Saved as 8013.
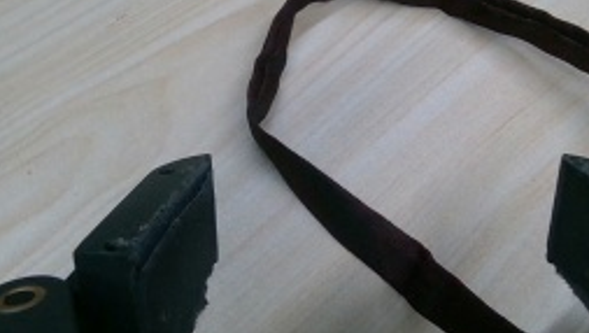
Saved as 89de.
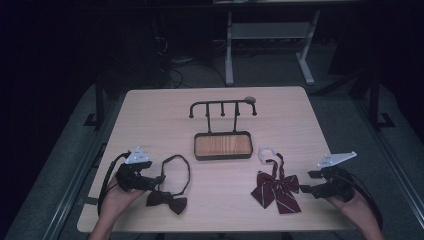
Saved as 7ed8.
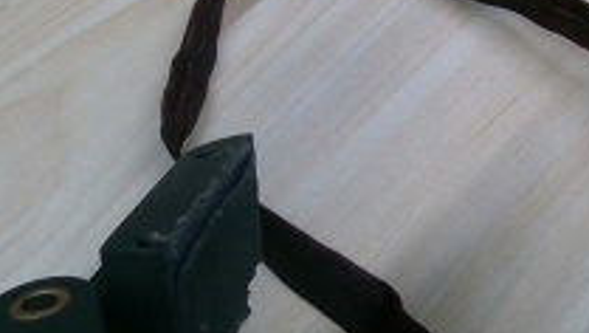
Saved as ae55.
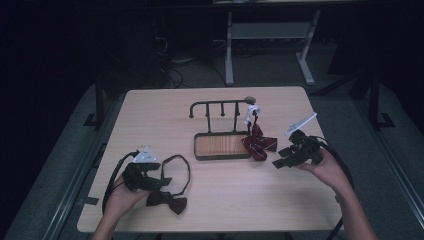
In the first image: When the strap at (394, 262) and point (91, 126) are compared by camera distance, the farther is point (91, 126).
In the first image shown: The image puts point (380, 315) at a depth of 139 mm.
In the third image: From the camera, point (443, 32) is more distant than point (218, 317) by 82 mm.
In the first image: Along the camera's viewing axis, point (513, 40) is 172 mm out.
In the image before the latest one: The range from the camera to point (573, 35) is 158 mm.
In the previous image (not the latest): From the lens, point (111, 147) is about 163 mm away.
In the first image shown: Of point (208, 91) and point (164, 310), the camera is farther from point (208, 91).
